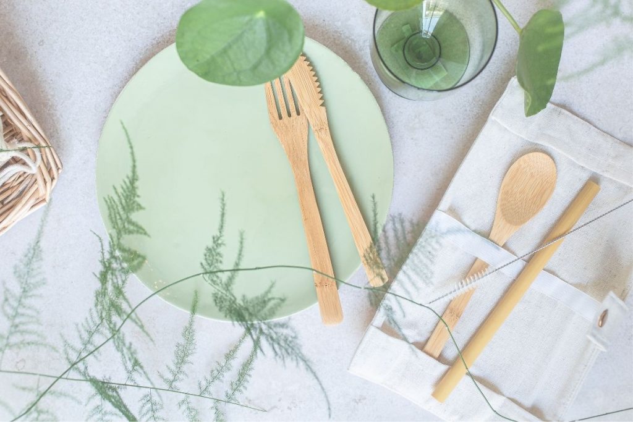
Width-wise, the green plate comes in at 228 millimeters.
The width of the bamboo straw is 12 millimeters.
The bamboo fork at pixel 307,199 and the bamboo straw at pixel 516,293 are 176 millimeters apart.
